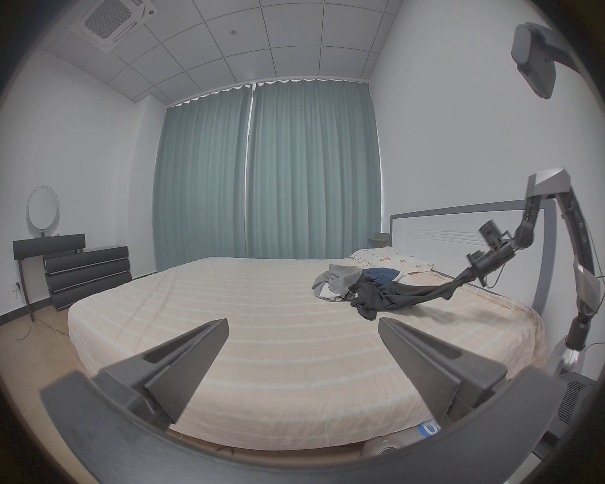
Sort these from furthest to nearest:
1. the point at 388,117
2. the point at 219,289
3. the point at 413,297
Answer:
the point at 388,117, the point at 219,289, the point at 413,297

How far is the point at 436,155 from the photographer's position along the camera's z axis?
34.32 inches

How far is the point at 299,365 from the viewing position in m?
0.332

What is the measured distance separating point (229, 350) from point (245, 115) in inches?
102.11

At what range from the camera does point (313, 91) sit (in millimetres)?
1791

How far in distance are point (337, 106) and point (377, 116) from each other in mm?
566

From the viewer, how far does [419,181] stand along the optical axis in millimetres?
1116

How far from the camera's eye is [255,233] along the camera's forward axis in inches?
78.07

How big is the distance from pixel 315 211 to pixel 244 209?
87.7cm

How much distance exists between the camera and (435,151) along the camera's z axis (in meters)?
0.876

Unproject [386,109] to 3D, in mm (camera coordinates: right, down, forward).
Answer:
(991, -1558, 1462)

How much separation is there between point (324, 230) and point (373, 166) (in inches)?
41.35

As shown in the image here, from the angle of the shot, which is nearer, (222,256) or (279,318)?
(279,318)

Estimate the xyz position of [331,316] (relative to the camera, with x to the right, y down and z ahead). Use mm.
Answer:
(106, 275, 563)

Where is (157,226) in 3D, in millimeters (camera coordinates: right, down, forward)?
(-2252, -241, 2018)

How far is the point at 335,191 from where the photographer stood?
1914 millimetres

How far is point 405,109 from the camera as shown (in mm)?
1119

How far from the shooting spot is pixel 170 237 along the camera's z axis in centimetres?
202.2

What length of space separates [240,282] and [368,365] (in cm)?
79.7

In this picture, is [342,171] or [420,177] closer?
[420,177]

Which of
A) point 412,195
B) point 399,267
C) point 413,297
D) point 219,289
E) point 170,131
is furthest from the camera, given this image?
point 170,131

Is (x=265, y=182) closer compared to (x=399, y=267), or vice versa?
(x=399, y=267)

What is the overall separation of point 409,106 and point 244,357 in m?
2.013
